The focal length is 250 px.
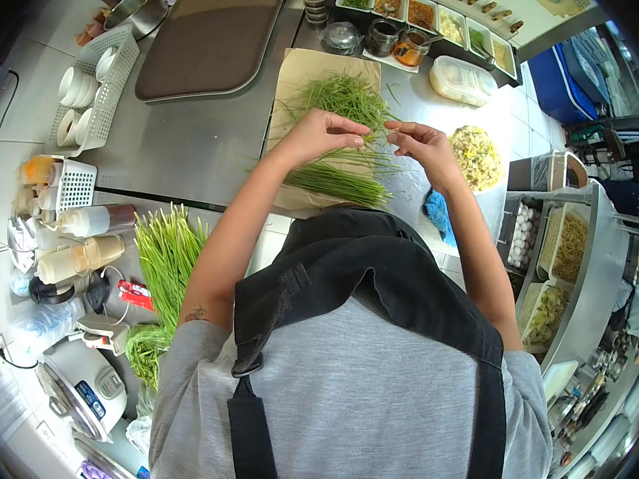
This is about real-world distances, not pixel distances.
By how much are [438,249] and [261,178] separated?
0.38 m

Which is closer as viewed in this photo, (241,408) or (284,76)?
(241,408)

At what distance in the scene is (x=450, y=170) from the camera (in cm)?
28.8

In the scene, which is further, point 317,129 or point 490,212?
point 490,212

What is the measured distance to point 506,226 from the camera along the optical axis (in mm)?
936

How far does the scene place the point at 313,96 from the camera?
0.42 m

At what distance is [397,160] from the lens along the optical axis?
0.46 meters

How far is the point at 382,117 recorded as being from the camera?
0.43 meters

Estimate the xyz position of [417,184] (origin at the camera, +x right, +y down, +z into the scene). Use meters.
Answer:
(0.197, -0.113, 0.460)

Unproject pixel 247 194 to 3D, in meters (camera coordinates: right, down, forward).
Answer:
(-0.092, -0.058, 0.304)

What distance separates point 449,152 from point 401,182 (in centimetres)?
16.7

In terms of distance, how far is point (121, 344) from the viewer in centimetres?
46.2

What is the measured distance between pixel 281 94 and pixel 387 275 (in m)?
0.42

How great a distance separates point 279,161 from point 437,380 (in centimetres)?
29.4

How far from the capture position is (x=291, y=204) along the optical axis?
1.423ft

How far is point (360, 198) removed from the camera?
0.45m

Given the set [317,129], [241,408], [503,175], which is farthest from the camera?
[503,175]

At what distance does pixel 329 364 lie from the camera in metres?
0.15

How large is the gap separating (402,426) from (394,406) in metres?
0.02

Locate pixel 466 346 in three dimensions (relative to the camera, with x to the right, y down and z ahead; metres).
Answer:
(0.117, 0.083, 0.156)

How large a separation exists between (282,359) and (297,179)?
35.8 cm

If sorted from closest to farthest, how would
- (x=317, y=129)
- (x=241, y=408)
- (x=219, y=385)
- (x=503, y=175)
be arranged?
(x=241, y=408), (x=219, y=385), (x=317, y=129), (x=503, y=175)
